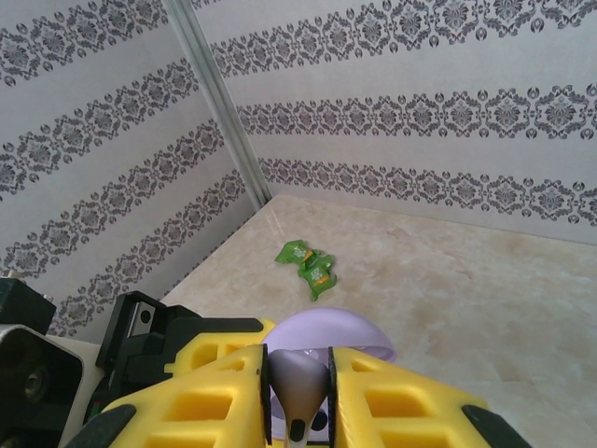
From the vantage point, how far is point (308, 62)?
63.8 cm

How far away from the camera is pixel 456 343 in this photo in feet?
1.560

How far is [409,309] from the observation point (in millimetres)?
541

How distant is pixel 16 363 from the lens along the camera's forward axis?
3.97 inches

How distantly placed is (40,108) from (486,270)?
747mm

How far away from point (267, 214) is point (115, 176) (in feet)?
1.111

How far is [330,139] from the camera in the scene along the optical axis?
0.720 meters

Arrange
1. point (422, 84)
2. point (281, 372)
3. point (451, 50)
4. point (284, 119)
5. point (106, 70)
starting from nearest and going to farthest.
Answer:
1. point (281, 372)
2. point (451, 50)
3. point (422, 84)
4. point (106, 70)
5. point (284, 119)

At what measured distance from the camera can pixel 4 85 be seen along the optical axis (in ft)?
1.795

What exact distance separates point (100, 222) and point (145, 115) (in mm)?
225

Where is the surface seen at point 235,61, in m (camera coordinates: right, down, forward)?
(-0.128, -0.339, 0.742)

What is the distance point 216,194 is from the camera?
87.8 centimetres

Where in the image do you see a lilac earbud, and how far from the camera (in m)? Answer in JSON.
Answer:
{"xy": [300, 383], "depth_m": 0.089}

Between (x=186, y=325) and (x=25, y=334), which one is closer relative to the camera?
(x=25, y=334)

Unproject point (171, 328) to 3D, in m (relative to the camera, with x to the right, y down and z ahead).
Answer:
(-0.052, 0.041, 0.150)

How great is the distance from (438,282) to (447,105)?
0.871ft

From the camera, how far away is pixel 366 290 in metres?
0.596
